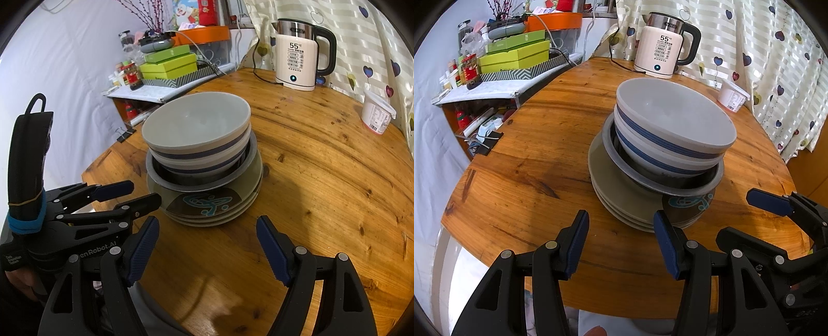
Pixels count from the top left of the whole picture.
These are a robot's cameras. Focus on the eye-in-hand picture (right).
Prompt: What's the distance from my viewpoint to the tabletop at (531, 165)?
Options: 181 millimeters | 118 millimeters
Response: 181 millimeters

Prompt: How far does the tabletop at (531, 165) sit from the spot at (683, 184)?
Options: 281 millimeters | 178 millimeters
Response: 178 millimeters

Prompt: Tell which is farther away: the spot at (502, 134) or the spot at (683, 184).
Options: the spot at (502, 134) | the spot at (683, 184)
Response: the spot at (502, 134)

